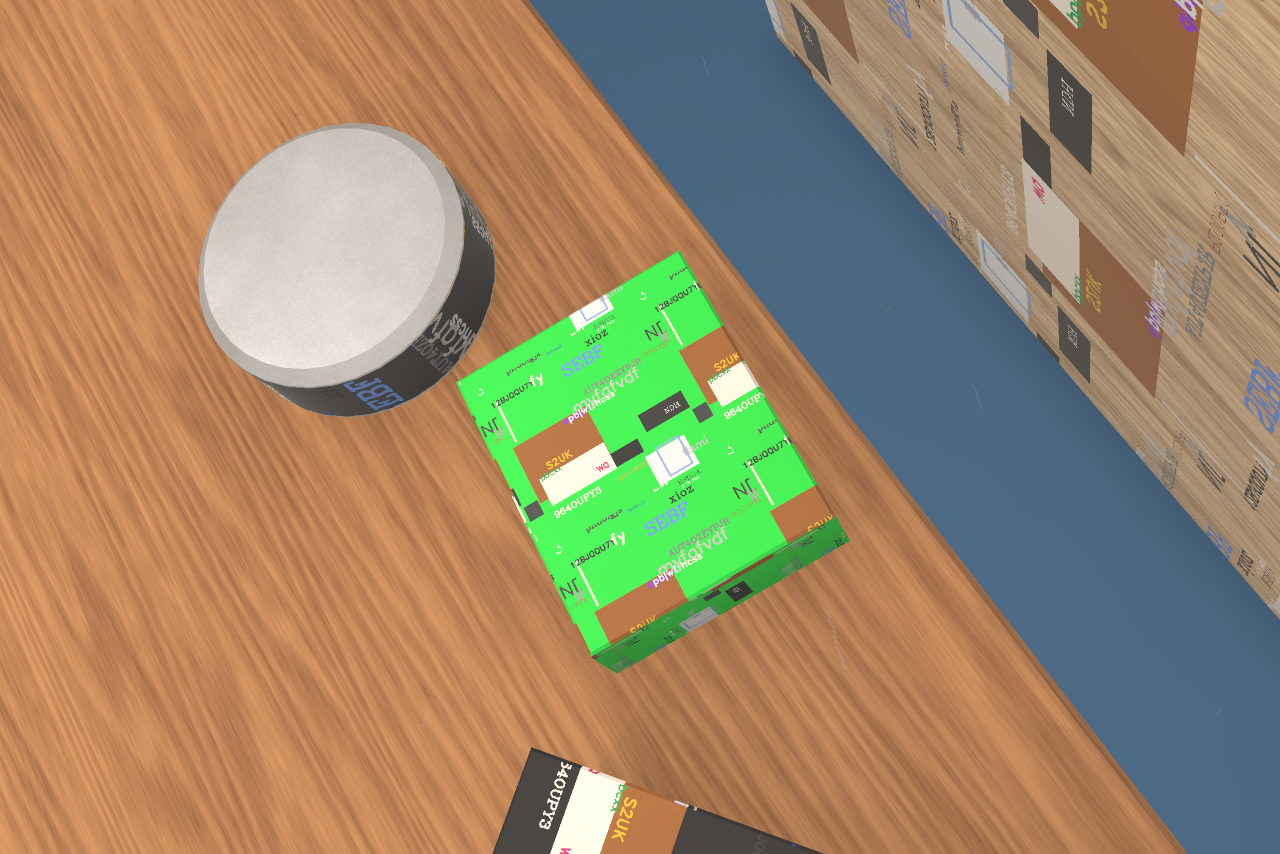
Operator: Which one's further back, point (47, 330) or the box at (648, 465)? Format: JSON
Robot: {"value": "point (47, 330)"}
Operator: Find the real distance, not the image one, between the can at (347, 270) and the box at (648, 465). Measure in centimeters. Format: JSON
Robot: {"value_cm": 10.9}
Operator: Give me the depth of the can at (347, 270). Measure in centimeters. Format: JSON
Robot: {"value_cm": 45.0}
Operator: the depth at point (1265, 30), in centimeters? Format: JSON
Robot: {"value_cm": 54.2}
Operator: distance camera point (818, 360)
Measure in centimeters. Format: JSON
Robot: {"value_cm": 119.0}
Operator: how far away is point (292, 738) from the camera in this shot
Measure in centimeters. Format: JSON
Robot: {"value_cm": 44.6}
